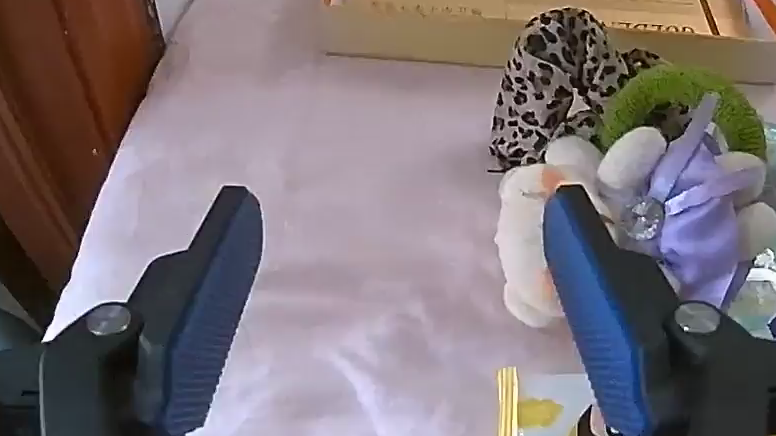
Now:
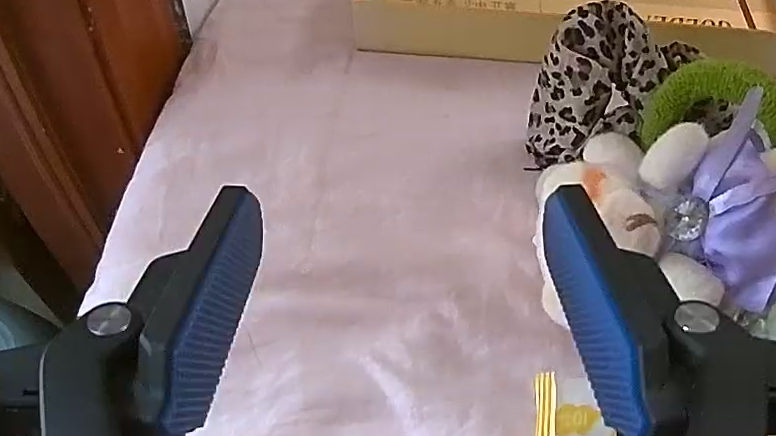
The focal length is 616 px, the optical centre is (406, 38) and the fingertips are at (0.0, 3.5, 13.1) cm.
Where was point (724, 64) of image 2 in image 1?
[683, 70]
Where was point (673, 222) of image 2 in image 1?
[630, 222]
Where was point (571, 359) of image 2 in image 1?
[544, 357]
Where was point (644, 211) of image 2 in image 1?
[602, 211]
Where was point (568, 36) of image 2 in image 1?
[530, 42]
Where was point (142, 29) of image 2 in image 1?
[117, 33]
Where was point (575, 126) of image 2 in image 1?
[537, 129]
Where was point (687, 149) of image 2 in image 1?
[644, 152]
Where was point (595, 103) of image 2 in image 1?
[557, 107]
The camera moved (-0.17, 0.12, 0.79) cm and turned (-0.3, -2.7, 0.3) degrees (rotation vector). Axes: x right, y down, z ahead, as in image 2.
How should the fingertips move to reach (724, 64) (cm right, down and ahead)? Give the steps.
Match in image 1: (683, 70)
Lens distortion: too large to triangulate
Estimated depth ≈ 23.5 cm
Right of the camera ≈ 13.4 cm
Down from the camera ≈ 1.1 cm
Offset = (right, down, depth) - fingertips = (13.4, 1.1, 23.5) - (0.0, 3.5, 13.1) = (13.4, -2.4, 10.4) cm
If I closed now, would that point be between the fingertips? no
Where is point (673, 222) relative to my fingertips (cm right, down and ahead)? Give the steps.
Match in image 1: (630, 222)
Lens distortion: too large to triangulate
Estimated depth ≈ 19.0 cm
Right of the camera ≈ 9.2 cm
Down from the camera ≈ 6.3 cm
Offset = (right, down, depth) - fingertips = (9.2, 6.3, 19.0) - (0.0, 3.5, 13.1) = (9.2, 2.8, 5.9) cm
If I closed now, would that point be between the fingertips? no
